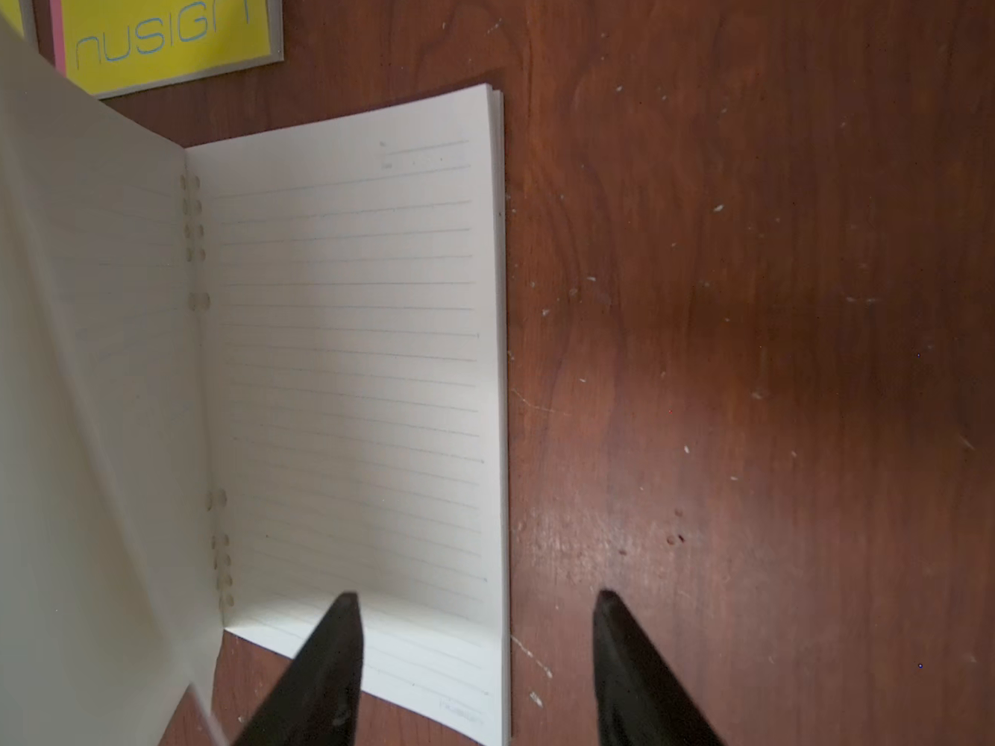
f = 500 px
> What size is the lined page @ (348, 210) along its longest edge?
20.9 centimetres
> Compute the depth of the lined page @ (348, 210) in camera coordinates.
18.0 centimetres
